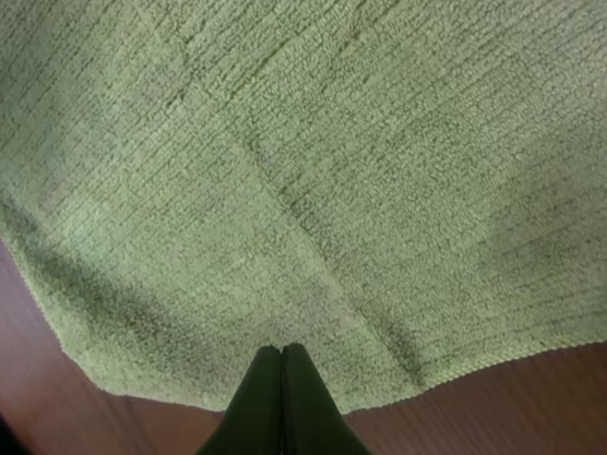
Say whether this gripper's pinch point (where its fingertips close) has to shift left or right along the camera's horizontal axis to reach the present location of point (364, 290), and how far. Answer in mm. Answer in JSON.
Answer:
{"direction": "right", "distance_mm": 33}

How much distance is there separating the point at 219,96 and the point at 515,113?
0.368ft

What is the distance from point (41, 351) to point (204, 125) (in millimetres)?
206

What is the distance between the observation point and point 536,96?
14.1 cm

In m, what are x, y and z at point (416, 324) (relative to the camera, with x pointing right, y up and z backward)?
(0.048, -0.042, -0.180)

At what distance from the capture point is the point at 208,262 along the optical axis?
20.0cm

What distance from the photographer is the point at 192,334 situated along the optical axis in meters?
0.214

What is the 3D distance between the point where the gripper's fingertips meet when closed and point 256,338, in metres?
0.115

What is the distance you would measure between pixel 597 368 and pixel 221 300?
0.529 ft

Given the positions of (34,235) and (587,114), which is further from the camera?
(34,235)

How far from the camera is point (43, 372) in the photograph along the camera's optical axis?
27.1 centimetres

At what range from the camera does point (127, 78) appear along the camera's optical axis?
0.589ft

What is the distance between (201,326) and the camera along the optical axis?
213 mm

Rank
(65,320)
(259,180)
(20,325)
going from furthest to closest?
(20,325) → (65,320) → (259,180)

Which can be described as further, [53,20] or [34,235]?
[34,235]

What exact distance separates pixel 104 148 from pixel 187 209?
2.03 inches

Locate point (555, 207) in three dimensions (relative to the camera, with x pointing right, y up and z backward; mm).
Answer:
(89, 7, -151)

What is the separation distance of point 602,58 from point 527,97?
0.072 ft

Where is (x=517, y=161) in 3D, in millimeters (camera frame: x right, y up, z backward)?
(75, 23, -149)

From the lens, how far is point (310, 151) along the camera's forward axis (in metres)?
0.168

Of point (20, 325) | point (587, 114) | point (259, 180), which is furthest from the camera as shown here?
point (20, 325)

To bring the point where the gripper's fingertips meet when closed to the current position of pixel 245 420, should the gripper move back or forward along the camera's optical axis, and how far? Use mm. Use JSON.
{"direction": "back", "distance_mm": 34}

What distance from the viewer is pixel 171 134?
7.22 inches

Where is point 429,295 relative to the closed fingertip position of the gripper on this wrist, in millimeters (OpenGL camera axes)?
(59, 6, -80)

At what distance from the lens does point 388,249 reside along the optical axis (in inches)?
6.80

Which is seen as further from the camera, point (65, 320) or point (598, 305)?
point (65, 320)

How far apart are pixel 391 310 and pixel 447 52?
0.104 meters
